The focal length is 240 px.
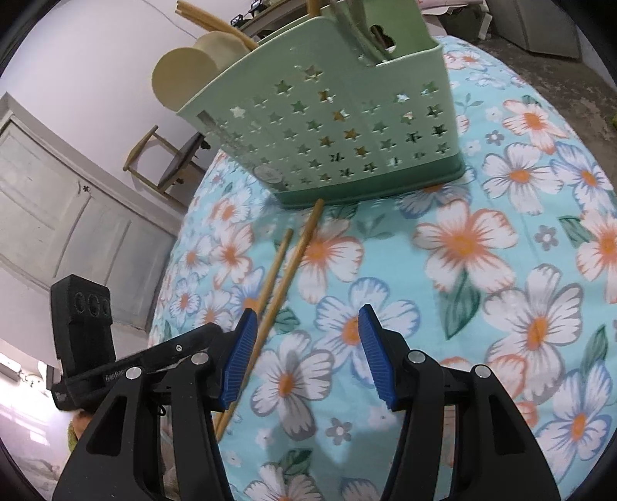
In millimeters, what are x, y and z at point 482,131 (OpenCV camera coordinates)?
(150, -104, 139)

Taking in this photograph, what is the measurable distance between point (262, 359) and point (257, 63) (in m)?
0.197

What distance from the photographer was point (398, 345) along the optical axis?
85 mm

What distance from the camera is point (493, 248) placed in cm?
11.0

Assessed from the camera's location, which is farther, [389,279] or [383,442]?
[389,279]

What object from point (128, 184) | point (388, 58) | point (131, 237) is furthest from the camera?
point (131, 237)

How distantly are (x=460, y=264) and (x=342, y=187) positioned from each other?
0.108 meters

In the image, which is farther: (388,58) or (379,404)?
(379,404)

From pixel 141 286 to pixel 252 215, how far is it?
68.57 inches

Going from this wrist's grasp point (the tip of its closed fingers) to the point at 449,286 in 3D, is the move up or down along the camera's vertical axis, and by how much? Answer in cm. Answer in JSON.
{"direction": "up", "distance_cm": 1.8}

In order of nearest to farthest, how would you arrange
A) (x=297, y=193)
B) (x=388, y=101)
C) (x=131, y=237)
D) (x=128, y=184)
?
(x=388, y=101) → (x=297, y=193) → (x=128, y=184) → (x=131, y=237)

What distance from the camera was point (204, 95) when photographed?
0.382 ft

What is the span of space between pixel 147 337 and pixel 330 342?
5.629ft

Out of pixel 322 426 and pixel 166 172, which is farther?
pixel 166 172

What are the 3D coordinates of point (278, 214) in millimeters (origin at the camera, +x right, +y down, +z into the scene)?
(-26, -39, 227)

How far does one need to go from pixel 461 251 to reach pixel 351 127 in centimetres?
10.2

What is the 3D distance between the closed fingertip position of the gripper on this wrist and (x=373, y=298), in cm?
4.6

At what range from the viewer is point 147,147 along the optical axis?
4.166ft

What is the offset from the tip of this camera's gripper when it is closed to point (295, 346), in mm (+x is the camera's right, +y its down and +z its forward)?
(-8, 28, 30)

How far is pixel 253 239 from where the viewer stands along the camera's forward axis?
0.231 m

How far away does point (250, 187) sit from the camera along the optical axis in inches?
10.82

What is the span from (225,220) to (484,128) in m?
0.288

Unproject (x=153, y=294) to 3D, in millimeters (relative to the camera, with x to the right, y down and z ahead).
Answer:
(-1189, 310, 1566)

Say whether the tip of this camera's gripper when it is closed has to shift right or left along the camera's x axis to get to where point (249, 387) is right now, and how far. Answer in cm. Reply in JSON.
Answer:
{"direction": "left", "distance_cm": 4.5}

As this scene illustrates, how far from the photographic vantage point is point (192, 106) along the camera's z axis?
0.412 feet

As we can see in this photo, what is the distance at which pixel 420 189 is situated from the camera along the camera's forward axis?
15.7 centimetres

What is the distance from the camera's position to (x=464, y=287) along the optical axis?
11.4cm
